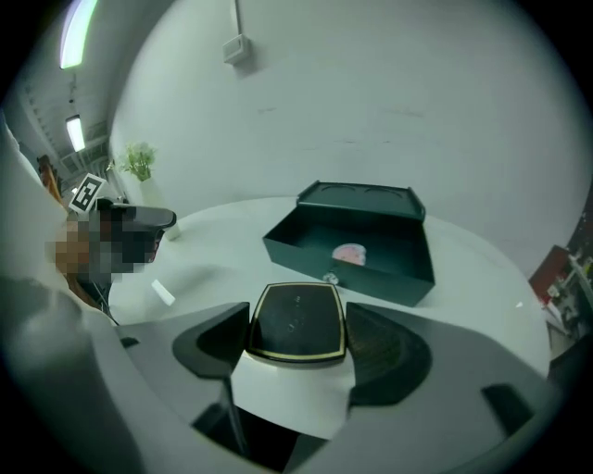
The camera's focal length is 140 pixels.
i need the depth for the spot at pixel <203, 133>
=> roughly 47.8 cm
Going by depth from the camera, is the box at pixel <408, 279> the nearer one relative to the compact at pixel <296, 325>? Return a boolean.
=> false
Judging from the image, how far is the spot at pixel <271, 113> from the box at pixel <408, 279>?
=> roughly 54.2 cm
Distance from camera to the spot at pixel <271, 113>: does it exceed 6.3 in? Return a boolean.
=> true
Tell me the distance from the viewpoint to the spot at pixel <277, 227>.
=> roughly 24.2 cm
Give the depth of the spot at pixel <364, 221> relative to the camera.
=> roughly 24.6 cm
